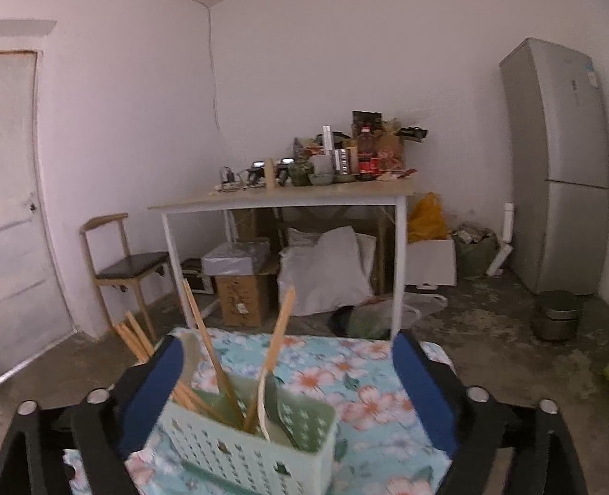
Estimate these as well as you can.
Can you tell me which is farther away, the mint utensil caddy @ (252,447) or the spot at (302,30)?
The spot at (302,30)
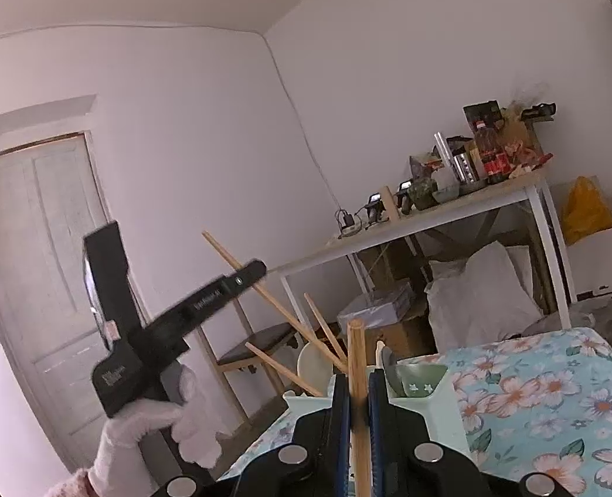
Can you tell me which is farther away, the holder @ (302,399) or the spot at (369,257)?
The spot at (369,257)
